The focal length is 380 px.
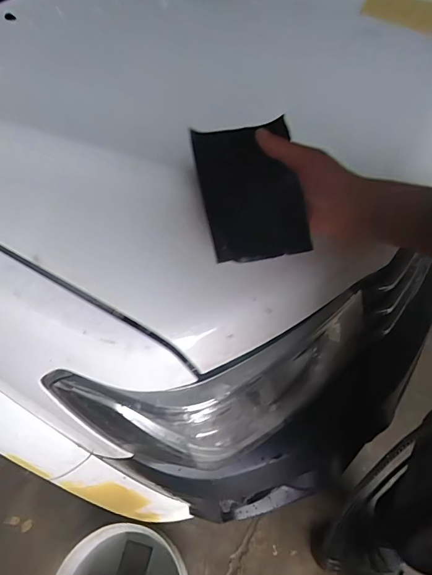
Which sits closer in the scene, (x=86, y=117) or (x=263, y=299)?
(x=263, y=299)

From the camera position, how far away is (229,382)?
17.70 inches

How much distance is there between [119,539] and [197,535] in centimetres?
34.4

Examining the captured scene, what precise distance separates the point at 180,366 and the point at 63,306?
153 mm

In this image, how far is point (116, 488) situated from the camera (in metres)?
0.681

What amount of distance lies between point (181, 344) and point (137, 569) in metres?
0.855

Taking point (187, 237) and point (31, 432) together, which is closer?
point (187, 237)

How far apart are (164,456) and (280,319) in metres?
0.262

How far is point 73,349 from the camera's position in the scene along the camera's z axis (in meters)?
0.430

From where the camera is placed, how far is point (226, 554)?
1.205m

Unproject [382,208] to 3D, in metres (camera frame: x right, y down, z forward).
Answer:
(0.170, -0.082, 0.388)

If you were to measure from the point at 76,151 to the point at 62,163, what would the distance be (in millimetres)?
30

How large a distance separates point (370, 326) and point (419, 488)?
91.2cm

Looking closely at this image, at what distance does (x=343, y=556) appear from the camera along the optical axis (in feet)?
3.792

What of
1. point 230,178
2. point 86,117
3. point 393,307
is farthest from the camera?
point 86,117

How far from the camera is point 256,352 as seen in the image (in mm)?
450

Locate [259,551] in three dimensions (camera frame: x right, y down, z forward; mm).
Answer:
(139, 842, 1204)

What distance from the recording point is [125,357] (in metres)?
0.420

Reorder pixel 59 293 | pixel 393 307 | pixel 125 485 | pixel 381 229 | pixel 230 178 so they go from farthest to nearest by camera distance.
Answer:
pixel 125 485, pixel 393 307, pixel 59 293, pixel 381 229, pixel 230 178

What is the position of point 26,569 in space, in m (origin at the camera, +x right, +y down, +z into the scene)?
(-0.600, 0.891, 1.197)

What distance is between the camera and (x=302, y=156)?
362 mm

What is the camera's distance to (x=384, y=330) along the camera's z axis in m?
0.637

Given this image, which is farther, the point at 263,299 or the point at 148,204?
the point at 148,204
